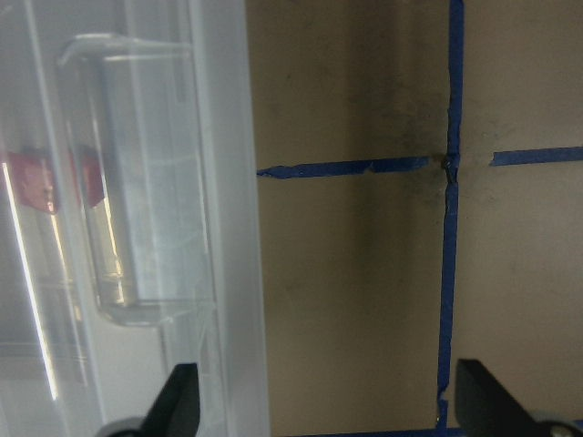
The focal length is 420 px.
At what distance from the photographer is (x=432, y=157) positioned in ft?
0.99

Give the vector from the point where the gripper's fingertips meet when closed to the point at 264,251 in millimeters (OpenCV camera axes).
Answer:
(-35, -33, 160)

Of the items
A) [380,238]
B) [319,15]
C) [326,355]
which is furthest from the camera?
[326,355]

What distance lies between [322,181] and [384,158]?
0.155 feet

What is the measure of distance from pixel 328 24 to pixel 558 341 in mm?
306

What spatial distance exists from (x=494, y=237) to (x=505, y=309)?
6.3cm

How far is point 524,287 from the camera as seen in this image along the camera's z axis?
32.8 cm

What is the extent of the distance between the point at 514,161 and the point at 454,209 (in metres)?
0.05

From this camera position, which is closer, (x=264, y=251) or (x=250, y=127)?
(x=250, y=127)

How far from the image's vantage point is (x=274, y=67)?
11.25 inches

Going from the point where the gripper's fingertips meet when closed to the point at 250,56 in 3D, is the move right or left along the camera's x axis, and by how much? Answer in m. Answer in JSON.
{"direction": "left", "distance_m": 0.042}

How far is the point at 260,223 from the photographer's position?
31.4 cm

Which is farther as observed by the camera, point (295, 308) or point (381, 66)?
point (295, 308)

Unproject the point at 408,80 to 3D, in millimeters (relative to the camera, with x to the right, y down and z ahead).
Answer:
(76, -92, 287)

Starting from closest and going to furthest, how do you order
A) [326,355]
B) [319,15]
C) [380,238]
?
1. [319,15]
2. [380,238]
3. [326,355]

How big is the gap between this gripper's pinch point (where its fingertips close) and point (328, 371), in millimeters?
201

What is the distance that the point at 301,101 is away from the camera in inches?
11.47

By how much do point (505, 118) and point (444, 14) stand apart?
0.273 ft

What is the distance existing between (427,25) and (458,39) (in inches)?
0.91

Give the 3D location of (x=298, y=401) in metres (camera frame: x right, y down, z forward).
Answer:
(0.001, 0.158, 0.355)

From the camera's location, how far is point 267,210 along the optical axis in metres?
0.31

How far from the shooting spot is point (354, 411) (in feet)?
1.18

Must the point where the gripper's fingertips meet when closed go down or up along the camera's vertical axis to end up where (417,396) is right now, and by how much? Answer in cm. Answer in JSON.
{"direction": "down", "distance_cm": 9.3}

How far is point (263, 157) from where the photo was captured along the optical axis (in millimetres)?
301

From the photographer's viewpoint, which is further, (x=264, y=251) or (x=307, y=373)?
(x=307, y=373)

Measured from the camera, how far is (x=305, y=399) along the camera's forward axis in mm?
355

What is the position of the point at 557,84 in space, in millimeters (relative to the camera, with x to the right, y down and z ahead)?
(179, -90, 288)
